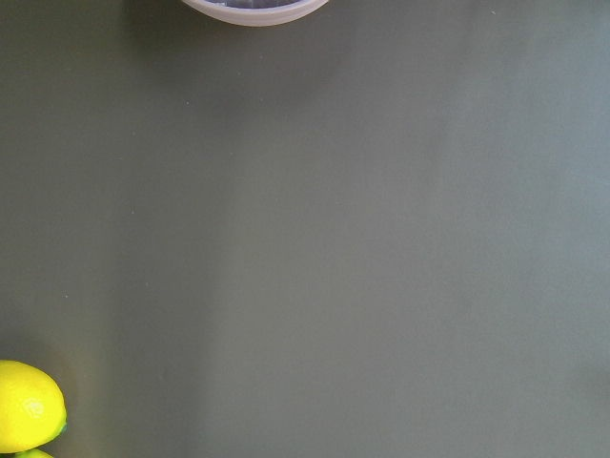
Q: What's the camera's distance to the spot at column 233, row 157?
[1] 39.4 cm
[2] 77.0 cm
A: [1]
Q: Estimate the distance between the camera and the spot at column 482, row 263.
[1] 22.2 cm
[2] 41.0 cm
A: [2]
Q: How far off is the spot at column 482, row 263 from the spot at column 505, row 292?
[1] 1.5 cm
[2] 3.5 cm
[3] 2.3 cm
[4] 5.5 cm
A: [2]
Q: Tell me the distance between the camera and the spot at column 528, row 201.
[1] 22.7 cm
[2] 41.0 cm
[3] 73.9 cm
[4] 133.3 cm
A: [2]
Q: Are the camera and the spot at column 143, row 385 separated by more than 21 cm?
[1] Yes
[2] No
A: [1]
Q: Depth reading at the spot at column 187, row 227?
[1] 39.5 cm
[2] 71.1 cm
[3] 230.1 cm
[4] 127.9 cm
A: [1]
